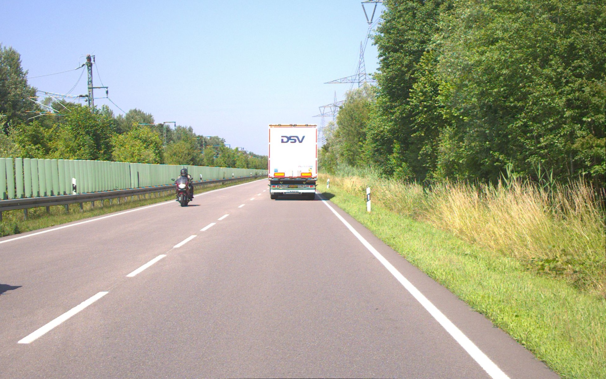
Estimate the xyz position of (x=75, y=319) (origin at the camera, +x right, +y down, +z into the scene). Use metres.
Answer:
(-2.32, 1.36, 11.10)

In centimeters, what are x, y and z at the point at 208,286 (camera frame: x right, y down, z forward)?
(-122, 132, 1431)

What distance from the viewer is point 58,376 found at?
7978 millimetres

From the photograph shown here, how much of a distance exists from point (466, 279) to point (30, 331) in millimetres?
6556

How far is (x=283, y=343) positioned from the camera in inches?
380

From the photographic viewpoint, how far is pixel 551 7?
89.3 ft

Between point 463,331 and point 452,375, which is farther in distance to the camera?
point 463,331

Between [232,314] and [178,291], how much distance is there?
2.37 metres

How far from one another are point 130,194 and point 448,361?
37.5m

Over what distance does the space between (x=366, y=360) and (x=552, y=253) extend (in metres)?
8.35

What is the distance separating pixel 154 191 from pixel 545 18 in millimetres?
28935

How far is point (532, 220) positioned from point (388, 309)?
6946 mm

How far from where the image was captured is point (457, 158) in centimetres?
3935

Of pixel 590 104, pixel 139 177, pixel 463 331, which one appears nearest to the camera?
pixel 463 331

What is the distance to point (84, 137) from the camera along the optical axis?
53315 mm

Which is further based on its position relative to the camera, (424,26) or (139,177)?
(139,177)

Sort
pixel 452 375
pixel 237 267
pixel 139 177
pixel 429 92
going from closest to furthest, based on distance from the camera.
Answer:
pixel 452 375
pixel 237 267
pixel 429 92
pixel 139 177

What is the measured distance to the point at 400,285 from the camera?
14555 millimetres

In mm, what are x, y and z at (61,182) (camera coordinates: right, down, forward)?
(-7896, -103, 35583)

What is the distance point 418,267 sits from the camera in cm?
1741

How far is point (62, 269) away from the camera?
657 inches

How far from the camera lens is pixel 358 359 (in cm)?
884

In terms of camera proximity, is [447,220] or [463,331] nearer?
[463,331]
